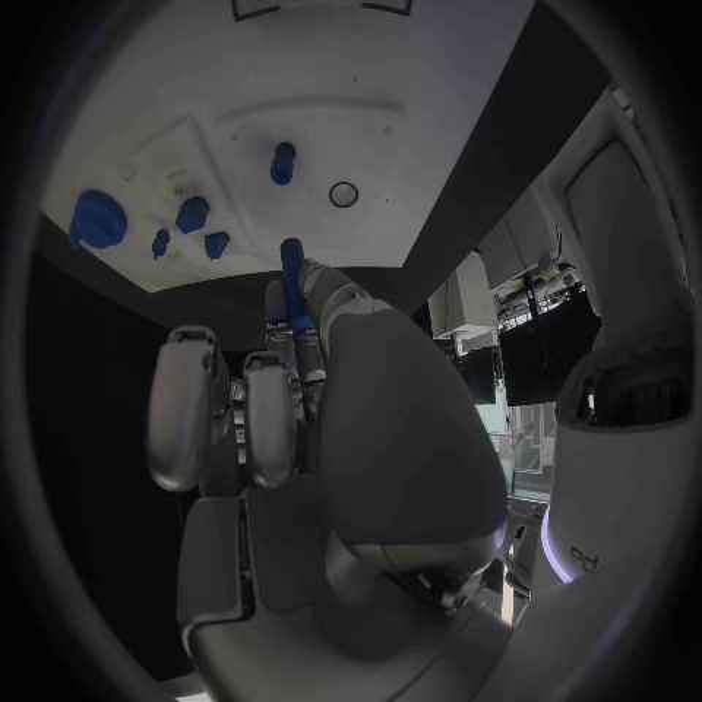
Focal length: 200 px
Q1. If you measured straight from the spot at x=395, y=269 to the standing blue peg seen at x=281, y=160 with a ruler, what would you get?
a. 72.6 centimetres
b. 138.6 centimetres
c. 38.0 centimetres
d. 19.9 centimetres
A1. d

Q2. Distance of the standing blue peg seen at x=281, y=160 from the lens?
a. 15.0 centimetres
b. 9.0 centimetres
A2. b

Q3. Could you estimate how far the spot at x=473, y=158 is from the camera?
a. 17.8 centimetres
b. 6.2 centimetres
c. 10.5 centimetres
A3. c

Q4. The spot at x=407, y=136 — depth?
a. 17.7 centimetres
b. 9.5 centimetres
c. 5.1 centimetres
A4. b

